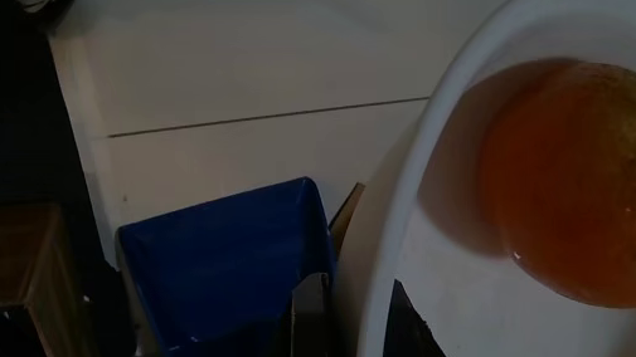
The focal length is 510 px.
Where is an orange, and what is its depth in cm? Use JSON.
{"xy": [592, 203], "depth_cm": 10.8}
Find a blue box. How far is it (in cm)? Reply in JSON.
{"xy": [219, 275], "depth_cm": 82.2}
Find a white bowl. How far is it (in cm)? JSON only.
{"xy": [430, 145], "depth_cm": 7.3}
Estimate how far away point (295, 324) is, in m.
0.077
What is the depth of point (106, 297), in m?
0.791
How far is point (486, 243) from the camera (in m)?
0.137
